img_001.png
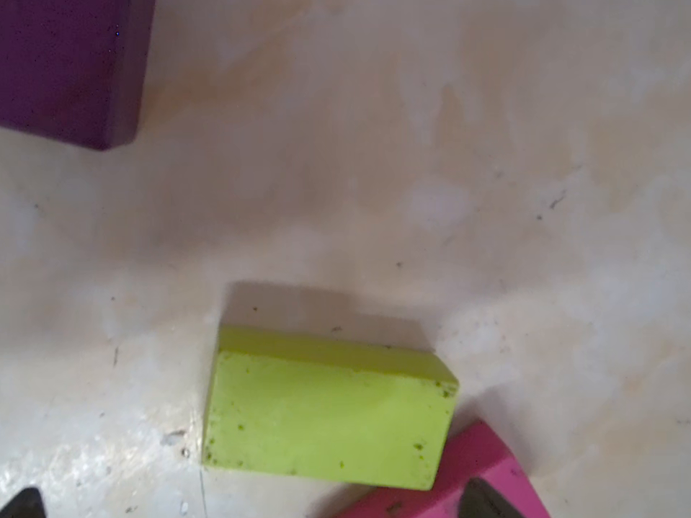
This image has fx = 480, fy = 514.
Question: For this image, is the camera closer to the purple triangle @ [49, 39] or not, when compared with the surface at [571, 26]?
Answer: yes

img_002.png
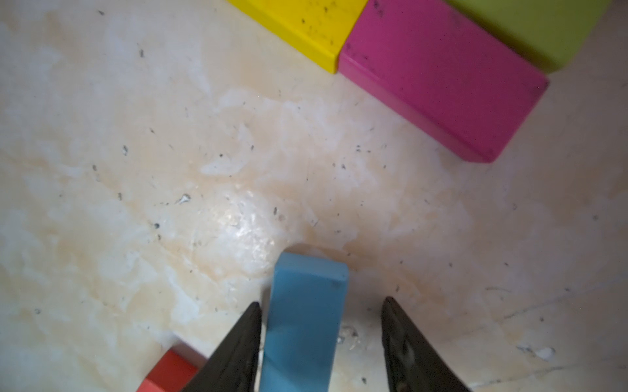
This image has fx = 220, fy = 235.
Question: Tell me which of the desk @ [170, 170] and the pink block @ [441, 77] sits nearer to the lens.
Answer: pink block

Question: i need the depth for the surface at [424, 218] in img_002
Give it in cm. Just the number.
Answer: 9.0

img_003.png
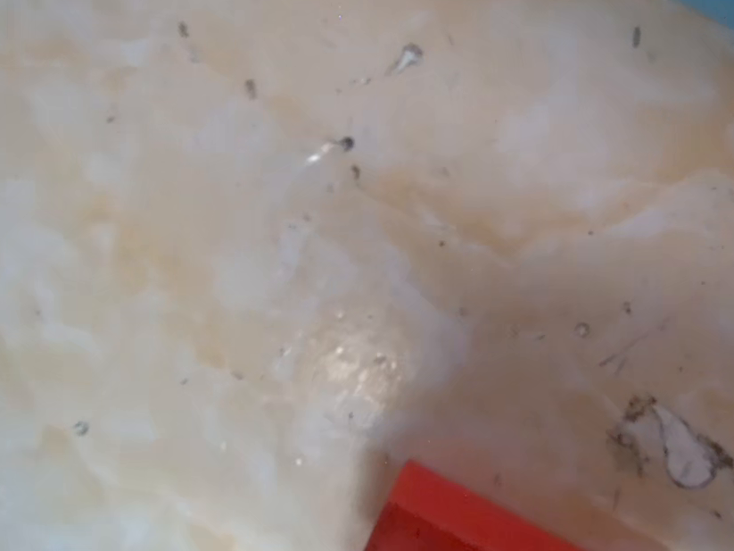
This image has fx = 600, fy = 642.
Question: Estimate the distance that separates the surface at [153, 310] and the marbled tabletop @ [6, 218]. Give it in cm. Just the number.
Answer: 3.4

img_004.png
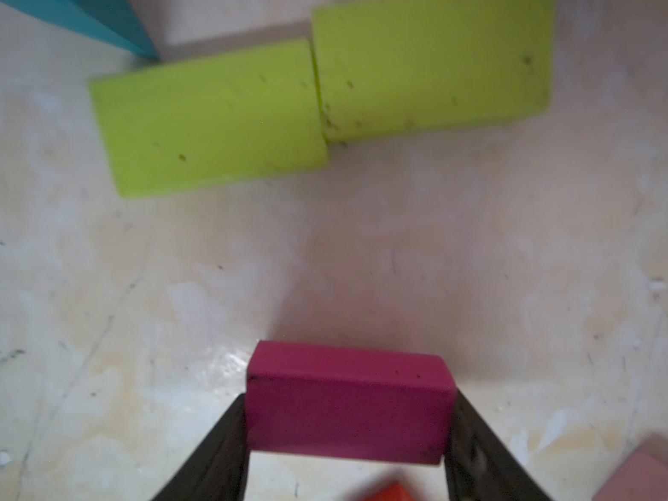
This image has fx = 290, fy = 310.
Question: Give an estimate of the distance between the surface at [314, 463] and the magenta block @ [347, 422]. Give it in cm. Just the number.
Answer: 5.0

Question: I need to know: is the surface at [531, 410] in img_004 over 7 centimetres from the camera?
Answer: yes

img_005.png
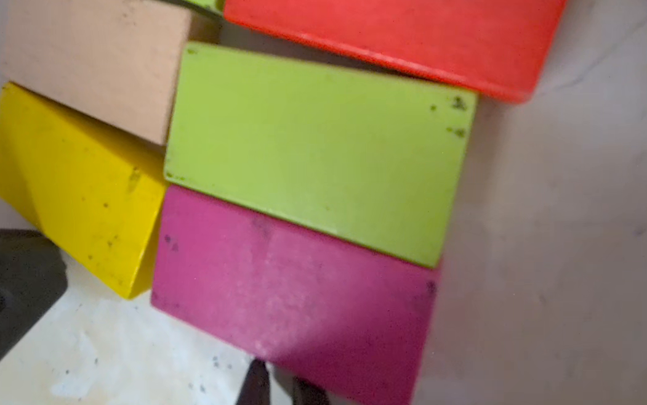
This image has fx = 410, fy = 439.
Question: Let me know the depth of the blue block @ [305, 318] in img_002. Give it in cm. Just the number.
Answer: 8.3

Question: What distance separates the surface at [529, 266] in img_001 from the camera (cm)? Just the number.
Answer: 14.7

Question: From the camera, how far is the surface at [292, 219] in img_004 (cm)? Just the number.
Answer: 9.8

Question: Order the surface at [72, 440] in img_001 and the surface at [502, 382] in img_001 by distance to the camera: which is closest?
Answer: surface at [72, 440] in img_001

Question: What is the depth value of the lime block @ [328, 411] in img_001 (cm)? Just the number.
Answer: 12.2

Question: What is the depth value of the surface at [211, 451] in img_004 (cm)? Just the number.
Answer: 7.2

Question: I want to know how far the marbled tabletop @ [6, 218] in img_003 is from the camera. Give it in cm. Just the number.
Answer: 13.6

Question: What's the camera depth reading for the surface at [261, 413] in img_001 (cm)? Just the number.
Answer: 11.7

